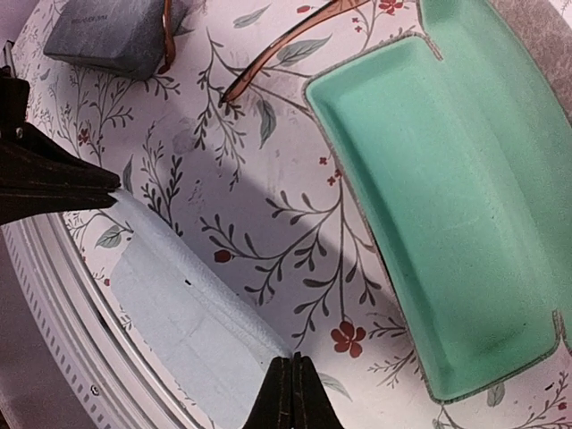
is the camera less than 10 centimeters away from point (236, 179)
Answer:
No.
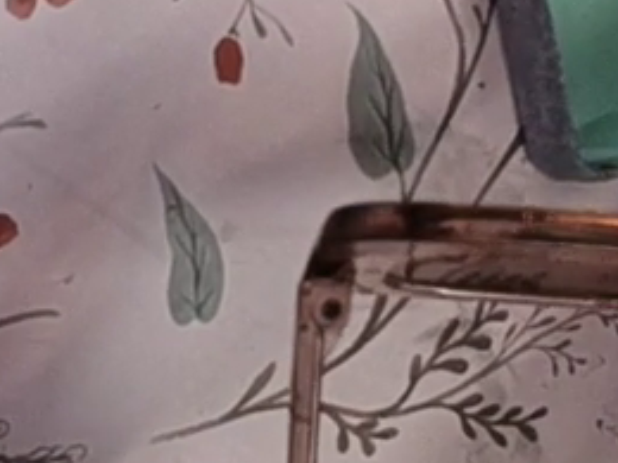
is the camera less than 6 centimeters away from point (167, 191)
Answer:
No.
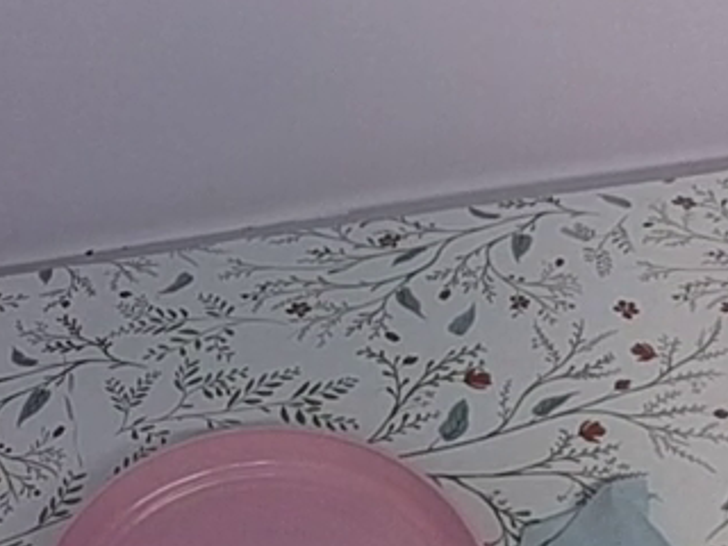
is the camera less than 20 centimeters away from point (426, 456)
Answer:
No.
